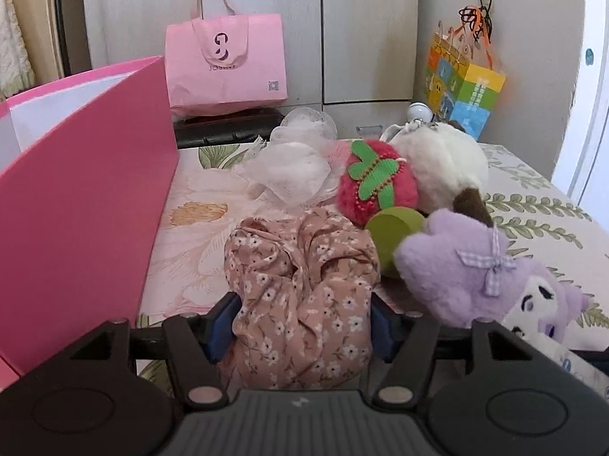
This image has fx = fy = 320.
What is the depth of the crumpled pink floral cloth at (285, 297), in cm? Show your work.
Physical size ≈ 5.4 cm
Opposite edges: (239, 296), (370, 301)
Size in pixels = √((370 − 239)² + (301 − 296)²) = 131 px
Distance from the camera = focal length × physical size / size in pixels = 320 × 5.4 / 131 = 13.2 cm
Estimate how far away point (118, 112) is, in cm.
14.9
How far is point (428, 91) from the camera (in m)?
0.811
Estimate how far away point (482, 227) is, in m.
0.140
